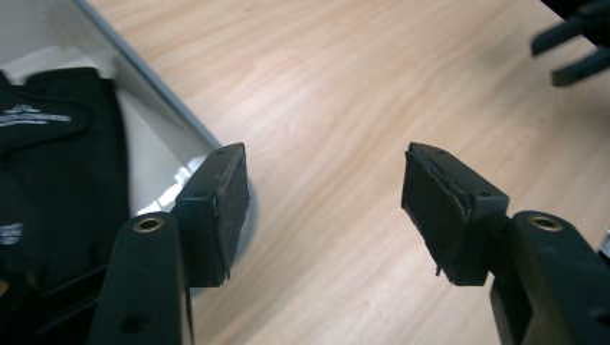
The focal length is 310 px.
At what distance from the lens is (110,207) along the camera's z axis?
0.211 metres

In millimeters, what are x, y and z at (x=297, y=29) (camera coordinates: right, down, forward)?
(-9, -156, 338)

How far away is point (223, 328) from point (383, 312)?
12.2 cm

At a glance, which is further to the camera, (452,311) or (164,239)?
(452,311)

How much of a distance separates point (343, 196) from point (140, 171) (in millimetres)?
167

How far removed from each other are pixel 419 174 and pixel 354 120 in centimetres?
21.8

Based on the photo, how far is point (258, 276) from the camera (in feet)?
0.780

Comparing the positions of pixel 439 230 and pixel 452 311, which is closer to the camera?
pixel 439 230

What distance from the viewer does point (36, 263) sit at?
18.7cm

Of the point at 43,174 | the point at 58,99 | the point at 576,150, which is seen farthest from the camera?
the point at 576,150

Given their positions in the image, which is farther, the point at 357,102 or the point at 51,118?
the point at 357,102

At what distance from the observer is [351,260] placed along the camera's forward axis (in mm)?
255

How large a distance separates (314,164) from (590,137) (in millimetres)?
336

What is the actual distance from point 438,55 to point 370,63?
0.298ft

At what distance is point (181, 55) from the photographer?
299mm

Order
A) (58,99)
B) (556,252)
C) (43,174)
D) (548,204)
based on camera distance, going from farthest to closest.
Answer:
(548,204) > (58,99) > (43,174) > (556,252)

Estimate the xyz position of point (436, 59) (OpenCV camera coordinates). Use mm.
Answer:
(153, -132, 361)

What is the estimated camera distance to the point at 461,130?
328 millimetres

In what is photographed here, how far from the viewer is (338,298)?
0.795ft

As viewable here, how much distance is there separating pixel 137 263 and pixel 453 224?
0.241 ft

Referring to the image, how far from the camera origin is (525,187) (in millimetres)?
317

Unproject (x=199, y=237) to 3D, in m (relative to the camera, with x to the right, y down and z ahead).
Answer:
(-0.027, 0.016, 0.078)

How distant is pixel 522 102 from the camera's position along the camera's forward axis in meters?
0.362
